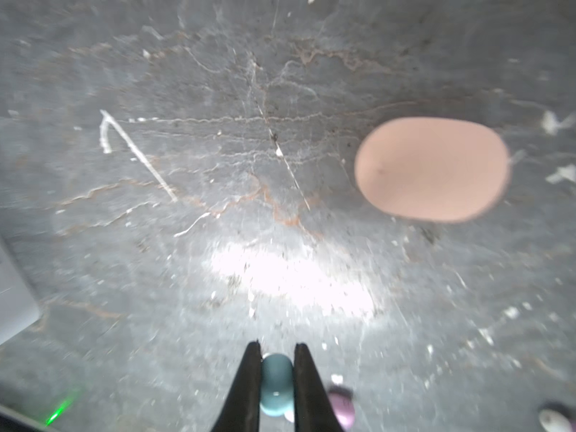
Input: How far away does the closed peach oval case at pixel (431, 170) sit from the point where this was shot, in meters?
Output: 0.106 m
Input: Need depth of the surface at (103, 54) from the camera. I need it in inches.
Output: 5.6 in
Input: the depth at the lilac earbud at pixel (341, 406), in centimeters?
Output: 17.0 cm
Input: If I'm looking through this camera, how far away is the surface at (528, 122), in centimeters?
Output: 11.8 cm
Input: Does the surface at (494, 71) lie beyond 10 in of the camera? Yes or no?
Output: No
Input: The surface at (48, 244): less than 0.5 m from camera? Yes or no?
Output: Yes
